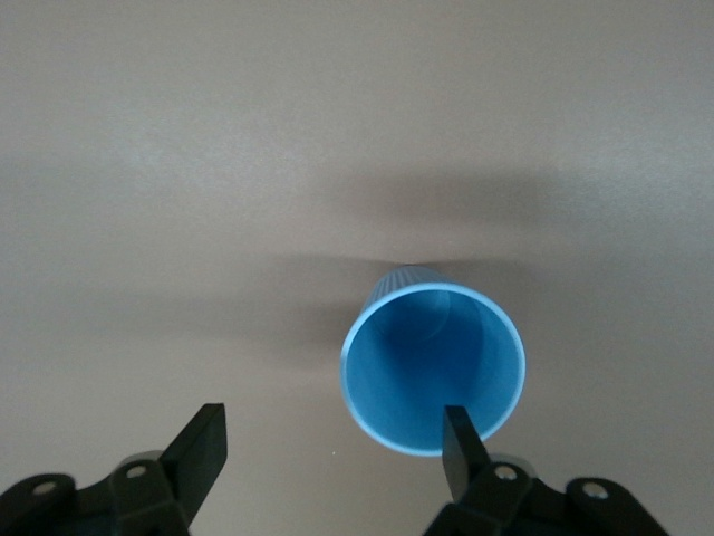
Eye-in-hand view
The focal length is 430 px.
### Given the spot at pixel (576, 482) and the spot at pixel (208, 258), return the one farther from the camera.
A) the spot at pixel (576, 482)
B) the spot at pixel (208, 258)
B

### Looking at this photo, would you say the spot at pixel (585, 372) is nearer to the camera than the spot at pixel (666, 65)?
A) No
B) Yes
A

### Find the distance between the spot at pixel (137, 240) and the spot at pixel (576, 482).
A) 60.4 cm
B) 6.2 cm
C) 13.3 cm
D) 28.3 cm
D

### Tell me the distance from the camera to the spot at pixel (176, 284).
A) 14.2 cm
B) 29.5 cm
C) 61.2 cm
B

### What depth does the camera see the spot at pixel (137, 240) at?
A) 28.9 cm
B) 110.8 cm
C) 14.7 cm
D) 56.6 cm
A

### Next, the distance between the spot at pixel (482, 225) and the spot at pixel (176, 284).
A) 68.1 cm
B) 21.0 cm
C) 37.8 cm
B

### the spot at pixel (482, 225) further than 50 cm from cam
A) No
B) Yes
A

### Report the point-to-point distance between the spot at pixel (666, 65) and the spot at pixel (208, 258).
A) 31.3 cm
B) 57.2 cm
A

